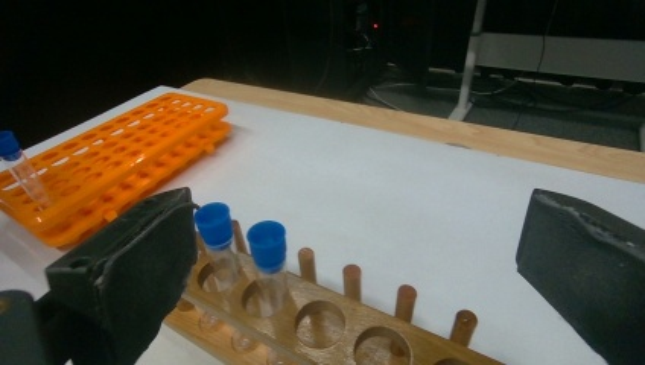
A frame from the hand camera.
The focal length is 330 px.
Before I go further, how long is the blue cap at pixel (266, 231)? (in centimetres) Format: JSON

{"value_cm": 2.1}

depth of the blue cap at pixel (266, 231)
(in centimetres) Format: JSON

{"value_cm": 14.1}

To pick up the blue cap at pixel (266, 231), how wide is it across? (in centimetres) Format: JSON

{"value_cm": 1.4}

